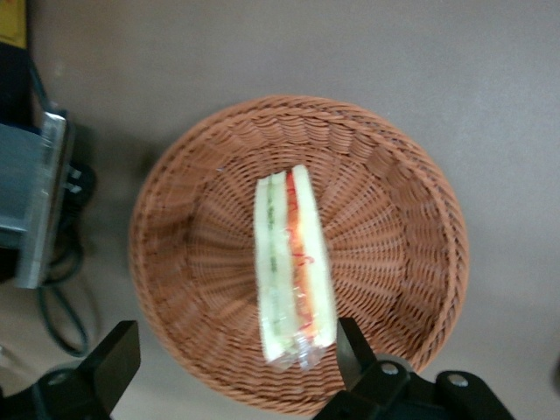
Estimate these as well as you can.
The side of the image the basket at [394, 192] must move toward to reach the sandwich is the left.
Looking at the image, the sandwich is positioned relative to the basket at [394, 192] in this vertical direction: down.
